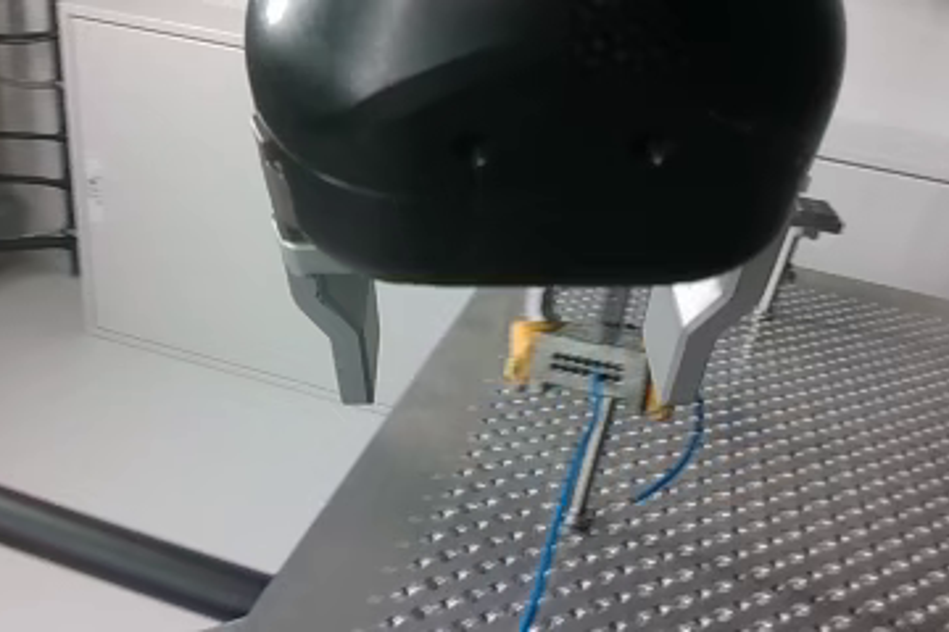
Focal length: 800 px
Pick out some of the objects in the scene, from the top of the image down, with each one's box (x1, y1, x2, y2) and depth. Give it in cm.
- metal rod: [47, 0, 82, 276], 195.1 cm
- white cabinet: [63, 5, 469, 403], 167.4 cm
- metal rod: [754, 226, 801, 319], 74.1 cm
- metal rod: [567, 398, 614, 529], 44.8 cm

